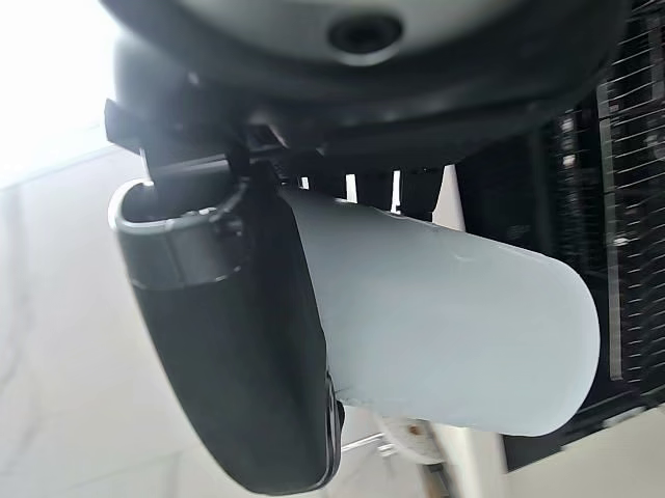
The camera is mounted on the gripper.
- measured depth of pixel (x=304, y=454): 0.083 meters
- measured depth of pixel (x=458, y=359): 0.105 meters
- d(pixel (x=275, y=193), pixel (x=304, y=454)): 0.068 meters
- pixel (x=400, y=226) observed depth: 0.106 meters
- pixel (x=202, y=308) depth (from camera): 0.061 meters
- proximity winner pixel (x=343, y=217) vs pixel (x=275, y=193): pixel (x=275, y=193)
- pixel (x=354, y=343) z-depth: 0.096 meters
